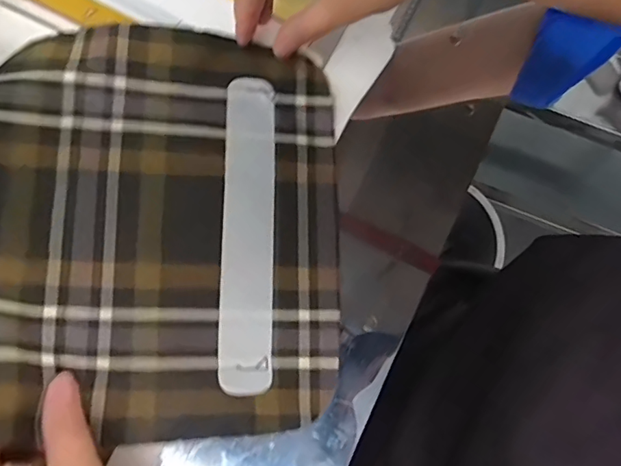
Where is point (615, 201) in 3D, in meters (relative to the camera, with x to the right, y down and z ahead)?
(0.786, -0.080, 1.315)

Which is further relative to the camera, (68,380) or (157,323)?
(157,323)

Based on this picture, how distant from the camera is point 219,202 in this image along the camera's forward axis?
12.23 inches

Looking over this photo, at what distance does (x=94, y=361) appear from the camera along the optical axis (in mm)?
280

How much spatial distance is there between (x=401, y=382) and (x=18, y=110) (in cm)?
33.7

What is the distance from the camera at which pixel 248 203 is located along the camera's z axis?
1.025 feet

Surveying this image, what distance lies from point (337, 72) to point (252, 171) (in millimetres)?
94

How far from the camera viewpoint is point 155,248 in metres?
0.303

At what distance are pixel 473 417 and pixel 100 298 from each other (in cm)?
23.4

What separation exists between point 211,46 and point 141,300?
0.166m

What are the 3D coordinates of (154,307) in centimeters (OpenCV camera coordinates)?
(-9.1, 4.3, 29.7)

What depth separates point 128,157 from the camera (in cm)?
30.7

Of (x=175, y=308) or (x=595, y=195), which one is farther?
(x=595, y=195)

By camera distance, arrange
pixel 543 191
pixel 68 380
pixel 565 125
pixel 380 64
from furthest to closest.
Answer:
pixel 543 191
pixel 565 125
pixel 380 64
pixel 68 380

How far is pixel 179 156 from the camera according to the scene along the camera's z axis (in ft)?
1.027

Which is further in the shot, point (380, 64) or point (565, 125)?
point (565, 125)

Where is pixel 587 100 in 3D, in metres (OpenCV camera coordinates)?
(0.364, -0.174, 0.670)

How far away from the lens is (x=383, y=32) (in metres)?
0.356

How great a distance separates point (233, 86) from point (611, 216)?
4.365ft

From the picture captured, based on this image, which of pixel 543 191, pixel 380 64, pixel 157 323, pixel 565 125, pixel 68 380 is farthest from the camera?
pixel 543 191

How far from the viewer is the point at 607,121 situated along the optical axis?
66.0 centimetres

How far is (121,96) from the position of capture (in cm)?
31.4

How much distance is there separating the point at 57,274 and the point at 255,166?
5.07 inches
